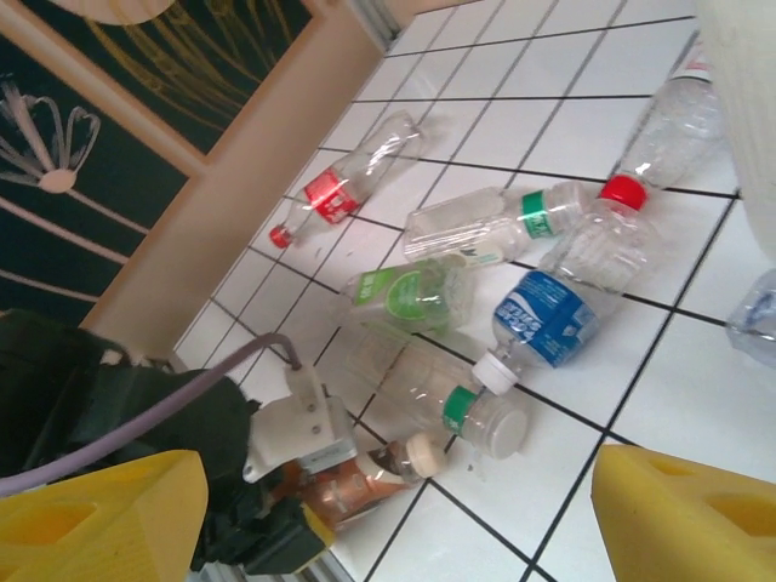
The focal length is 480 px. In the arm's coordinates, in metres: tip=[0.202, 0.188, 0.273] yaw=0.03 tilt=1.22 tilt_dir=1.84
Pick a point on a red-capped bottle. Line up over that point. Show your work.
Red-capped bottle: at (606, 237)
Where the gripper would land: below the picture
Offset right in the picture ≈ 0.047 m
Offset up in the picture ≈ 0.234 m
Picture right, in the arm's axes = (cos(yaw), sin(yaw)) = (cos(0.03), sin(0.03)) = (1.000, 0.030)
Picture up, in the arm's axes = (-sin(yaw), cos(yaw)) = (-0.030, 1.000)
Move = offset right · picture right + offset up · picture up = 0.047 · (1.000, 0.030) + 0.234 · (-0.030, 1.000) = (0.040, 0.235) m
Target = tip + move = (0.202, 0.188) + (0.040, 0.235) = (0.242, 0.423) m
Length of the move = √(0.040² + 0.235²) = 0.238 m
Lined up to begin with (within 0.02 m)? 0.238 ≥ 0.02, so no
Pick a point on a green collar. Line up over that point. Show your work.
Green collar: at (457, 410)
Where the gripper would land: below the picture
Offset right in the picture ≈ -0.085 m
Offset up in the picture ≈ 0.121 m
Picture right, in the arm's axes = (cos(yaw), sin(yaw)) = (cos(0.03), sin(0.03)) = (1.000, 0.030)
Picture up, in the arm's axes = (-sin(yaw), cos(yaw)) = (-0.030, 1.000)
Move = offset right · picture right + offset up · picture up = -0.085 · (1.000, 0.030) + 0.121 · (-0.030, 1.000) = (-0.089, 0.118) m
Target = tip + move = (0.202, 0.188) + (-0.089, 0.118) = (0.113, 0.306) m
Length of the move = √((-0.089)² + 0.118²) = 0.148 m
Lined up to begin with (within 0.02 m)? 0.148 ≥ 0.02, so no
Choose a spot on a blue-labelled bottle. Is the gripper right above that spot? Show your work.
Blue-labelled bottle: at (546, 321)
Where the gripper would land: below the picture
Offset right in the picture ≈ -0.008 m
Offset up in the picture ≈ 0.160 m
Picture right, in the arm's axes = (cos(yaw), sin(yaw)) = (cos(0.03), sin(0.03)) = (1.000, 0.030)
Picture up, in the arm's axes = (-sin(yaw), cos(yaw)) = (-0.030, 1.000)
Move = offset right · picture right + offset up · picture up = -0.008 · (1.000, 0.030) + 0.160 · (-0.030, 1.000) = (-0.013, 0.160) m
Target = tip + move = (0.202, 0.188) + (-0.013, 0.160) = (0.189, 0.348) m
Length of the move = √((-0.013)² + 0.160²) = 0.161 m
Lined up (within 0.02 m)? 0.161 ≥ 0.02, so no
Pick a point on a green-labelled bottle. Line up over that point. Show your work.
Green-labelled bottle: at (406, 297)
Where the gripper would land: below the picture
Offset right in the picture ≈ -0.118 m
Offset up in the picture ≈ 0.232 m
Picture right, in the arm's axes = (cos(yaw), sin(yaw)) = (cos(0.03), sin(0.03)) = (1.000, 0.030)
Picture up, in the arm's axes = (-sin(yaw), cos(yaw)) = (-0.030, 1.000)
Move = offset right · picture right + offset up · picture up = -0.118 · (1.000, 0.030) + 0.232 · (-0.030, 1.000) = (-0.125, 0.228) m
Target = tip + move = (0.202, 0.188) + (-0.125, 0.228) = (0.077, 0.416) m
Length of the move = √((-0.125)² + 0.228²) = 0.260 m
Lined up to begin with (within 0.02 m)? 0.260 ≥ 0.02, so no
